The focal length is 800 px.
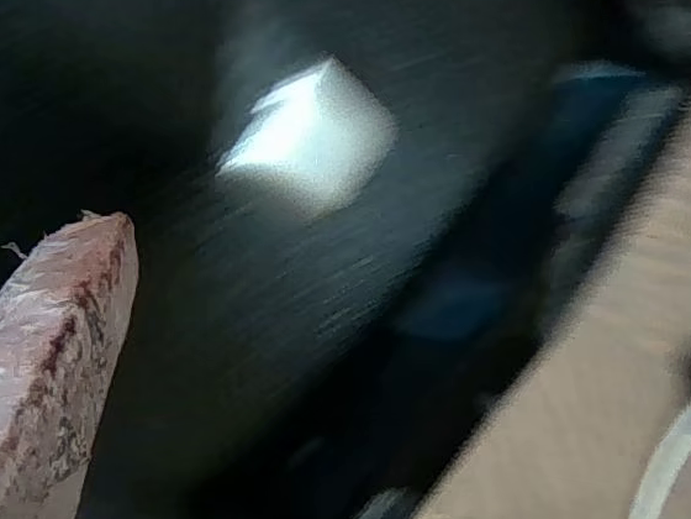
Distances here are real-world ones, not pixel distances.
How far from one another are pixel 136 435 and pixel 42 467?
0.293 ft

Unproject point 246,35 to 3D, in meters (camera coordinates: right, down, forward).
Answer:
(-0.019, -0.043, 0.158)

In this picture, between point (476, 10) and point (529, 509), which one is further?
point (529, 509)

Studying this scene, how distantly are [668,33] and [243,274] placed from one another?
11.1 cm

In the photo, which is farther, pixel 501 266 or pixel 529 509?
pixel 529 509

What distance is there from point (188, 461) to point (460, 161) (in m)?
0.094

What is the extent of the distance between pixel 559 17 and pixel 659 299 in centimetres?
31.9

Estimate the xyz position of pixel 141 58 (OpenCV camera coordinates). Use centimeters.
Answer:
(-3.7, -3.6, 15.0)

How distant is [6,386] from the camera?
84 millimetres

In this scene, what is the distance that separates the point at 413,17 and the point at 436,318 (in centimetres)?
6.7

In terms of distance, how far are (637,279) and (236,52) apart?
359 mm

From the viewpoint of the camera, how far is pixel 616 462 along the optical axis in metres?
0.495

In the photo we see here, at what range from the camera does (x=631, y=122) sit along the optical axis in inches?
7.31

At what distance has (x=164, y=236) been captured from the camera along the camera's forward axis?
16.3cm

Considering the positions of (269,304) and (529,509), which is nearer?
(269,304)

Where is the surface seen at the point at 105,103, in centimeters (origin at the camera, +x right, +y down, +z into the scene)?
(-4.4, -2.8, 15.0)

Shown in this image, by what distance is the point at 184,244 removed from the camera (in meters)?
0.166

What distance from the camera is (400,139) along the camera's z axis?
0.182 metres

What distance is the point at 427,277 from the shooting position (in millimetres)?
192

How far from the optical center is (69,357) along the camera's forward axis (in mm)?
95

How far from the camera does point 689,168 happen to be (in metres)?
0.459
